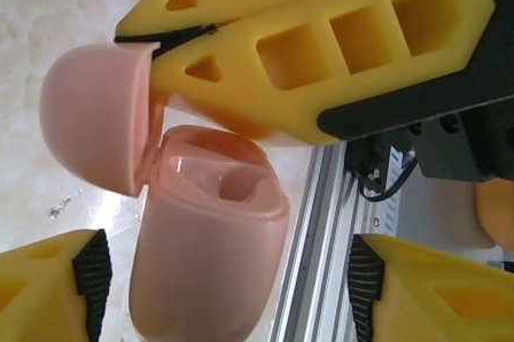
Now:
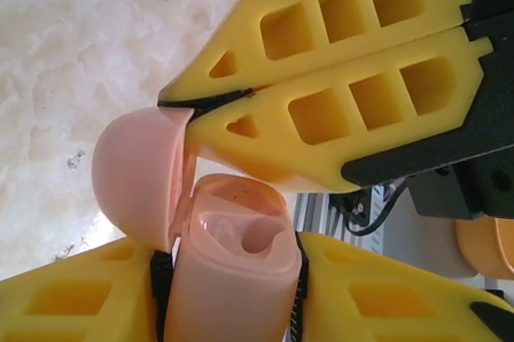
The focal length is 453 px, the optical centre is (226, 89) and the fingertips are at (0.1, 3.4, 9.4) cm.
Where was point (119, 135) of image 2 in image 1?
[69, 69]
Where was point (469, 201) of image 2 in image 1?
[479, 161]
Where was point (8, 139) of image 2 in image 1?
[1, 86]
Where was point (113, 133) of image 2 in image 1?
[62, 67]
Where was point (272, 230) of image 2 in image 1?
[254, 177]
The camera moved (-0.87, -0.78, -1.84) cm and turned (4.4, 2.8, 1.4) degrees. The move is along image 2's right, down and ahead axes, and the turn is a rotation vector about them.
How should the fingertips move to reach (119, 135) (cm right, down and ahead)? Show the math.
In image 1: (69, 69)
Lens distortion: small
With the camera's turn undone = (69, 69) rotated by (-4.4, -2.8, -1.4) degrees = (44, 108)
Disparity in x = 44 - 119 = -75 px
Pixels from centre = 44 - 226 = -182 px
Depth = (focal length * move right - pixels from centre * move ahead) / disparity = (453 * (-0.87) - (-182) * (-1.84)) / (-75) = (-394.11 - 334.88) / (-75) = -728.99 / (-75) = 9.7 cm
Right of the camera = (x - centre x) * depth / focal length = (119 - 226) * 9.7 / 453 = -2.3 cm
Down from the camera = (y - centre y) * depth / focal length = (135 - 89) * 9.7 / 453 = 1.0 cm
Offset = (right, down, depth) - fingertips = (-2.3, 1.0, 9.7) - (0.1, 3.4, 9.4) = (-2.4, -2.4, 0.3) cm
Between the fingers? no
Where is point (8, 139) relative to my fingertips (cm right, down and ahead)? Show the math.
In image 1: (1, 86)
Lens distortion: small
With the camera's turn undone = (1, 86) rotated by (-4.4, -2.8, -1.4) degrees = (-28, 127)
Disparity in x = -28 - 8 = -36 px
Pixels from centre = -28 - 226 = -254 px
Depth = (focal length * move right - pixels from centre * move ahead) / disparity = (453 * (-0.87) - (-254) * (-1.84)) / (-36) = (-394.11 - 467.36) / (-36) = -861.47 / (-36) = 23.9 cm
Right of the camera = (x - centre x) * depth / focal length = (8 - 226) * 23.9 / 453 = -11.5 cm
Down from the camera = (y - centre y) * depth / focal length = (139 - 89) * 23.9 / 453 = 2.6 cm
Offset = (right, down, depth) - fingertips = (-11.5, 2.6, 23.9) - (0.1, 3.4, 9.4) = (-11.6, -0.8, 14.5) cm
Between the fingers? no
